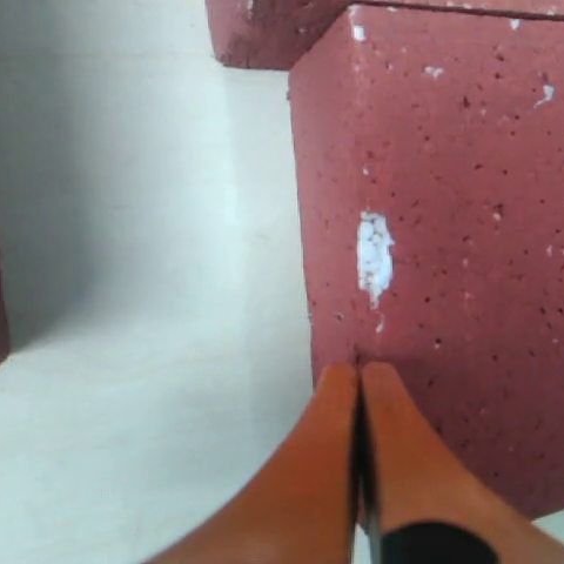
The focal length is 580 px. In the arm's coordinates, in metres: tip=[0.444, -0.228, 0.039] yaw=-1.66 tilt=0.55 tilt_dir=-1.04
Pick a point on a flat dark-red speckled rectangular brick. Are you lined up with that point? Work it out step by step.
Flat dark-red speckled rectangular brick: at (508, 235)
Where the gripper would land: (287, 364)
Offset right in the picture ≈ 0.032 m
Offset up in the picture ≈ 0.036 m
Picture right, in the arm's axes = (cos(yaw), sin(yaw)) = (cos(-1.66), sin(-1.66)) = (-0.089, -0.996)
Picture up, in the arm's axes = (-sin(yaw), cos(yaw)) = (0.996, -0.089)
Move = offset right × picture right + offset up × picture up = 0.032 × (-0.089, -0.996) + 0.036 × (0.996, -0.089) = (0.033, -0.035) m
Goal = tip + move = (0.444, -0.228) + (0.033, -0.035) = (0.477, -0.263) m
Distance to move = √(0.033² + (-0.035)²) = 0.048 m
Lined up (within 0.02 m)? 0.048 ≥ 0.02, so no
